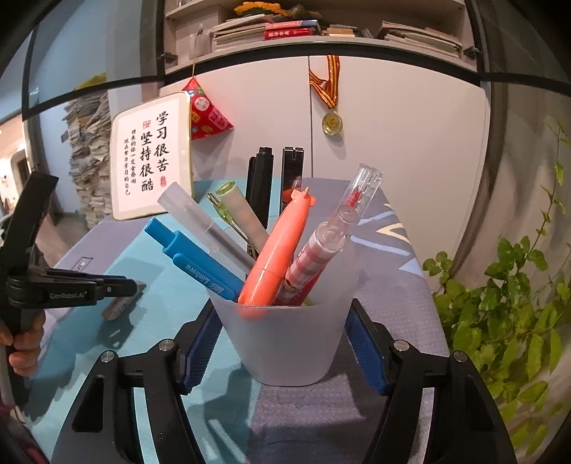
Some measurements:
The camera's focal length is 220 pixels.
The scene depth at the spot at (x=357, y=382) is 12.6 cm.
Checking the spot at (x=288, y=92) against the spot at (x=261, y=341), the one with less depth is the spot at (x=261, y=341).
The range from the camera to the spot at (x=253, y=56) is 45.7 cm.
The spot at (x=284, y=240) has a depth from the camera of 9.5 cm.
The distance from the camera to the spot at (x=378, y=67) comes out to 38.5 cm.
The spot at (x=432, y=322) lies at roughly 15.7 cm from the camera.
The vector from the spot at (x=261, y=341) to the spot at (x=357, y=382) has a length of 8.7 cm.
